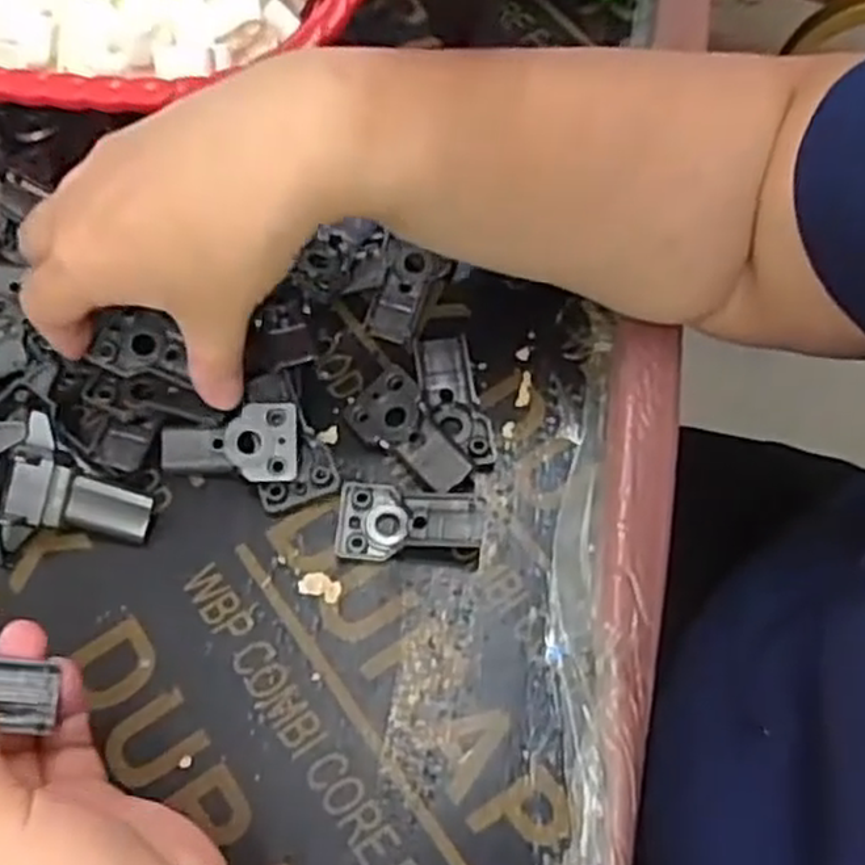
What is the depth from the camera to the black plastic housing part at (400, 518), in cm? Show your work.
Edges: (336, 520), (484, 536)
True span parallel to the image plane ≈ 6.2 cm
Span in the image = √((484 − 336)² + (536 − 520)²) = 149 px
Focal length ≈ 920 px
Depth = focal length × true span / span in the image = 920 × 6.2 / 149 = 38.3 cm
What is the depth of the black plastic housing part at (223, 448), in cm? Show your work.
Edges: (160, 446), (298, 442)
True span parallel to the image plane ≈ 5.8 cm
Span in the image = √((298 − 160)² + (446 − 442)²) = 138 px
Depth = focal length × true span / span in the image = 920 × 5.8 / 138 = 38.7 cm
